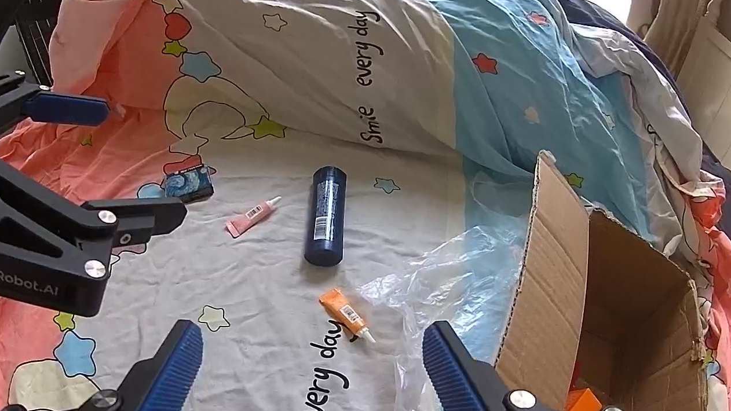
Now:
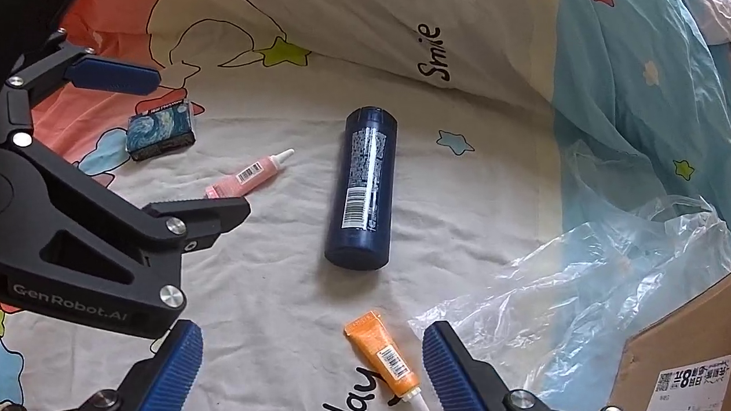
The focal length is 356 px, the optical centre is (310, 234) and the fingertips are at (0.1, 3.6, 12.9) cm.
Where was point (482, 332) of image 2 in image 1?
[402, 293]
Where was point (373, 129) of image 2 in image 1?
[330, 181]
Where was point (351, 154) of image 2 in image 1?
[317, 197]
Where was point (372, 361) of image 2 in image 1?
[337, 315]
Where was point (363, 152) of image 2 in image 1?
[324, 195]
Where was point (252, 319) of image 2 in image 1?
[263, 298]
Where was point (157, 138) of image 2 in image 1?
[189, 190]
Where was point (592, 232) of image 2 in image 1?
[482, 232]
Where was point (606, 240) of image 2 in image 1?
[496, 237]
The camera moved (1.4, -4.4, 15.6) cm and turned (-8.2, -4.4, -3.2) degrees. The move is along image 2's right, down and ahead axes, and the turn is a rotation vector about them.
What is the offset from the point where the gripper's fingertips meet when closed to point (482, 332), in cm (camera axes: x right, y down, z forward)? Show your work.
Match in image 1: (402, 293)
Lens distortion: too large to triangulate
Estimated depth ≈ 19.6 cm
Right of the camera ≈ 10.6 cm
Down from the camera ≈ 6.1 cm
From the fingertips = (right, down, depth) - fingertips = (10.6, 6.1, 19.6) - (0.1, 3.6, 12.9) = (10.5, 2.5, 6.7) cm
Between the fingers? no
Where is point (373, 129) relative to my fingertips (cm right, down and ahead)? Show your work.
Match in image 1: (330, 181)
Lens distortion: too large to triangulate
Estimated depth ≈ 26.5 cm
Right of the camera ≈ 4.9 cm
Down from the camera ≈ -8.1 cm
From the fingertips = (right, down, depth) - fingertips = (4.9, -8.1, 26.5) - (0.1, 3.6, 12.9) = (4.8, -11.7, 13.6) cm
Between the fingers? no
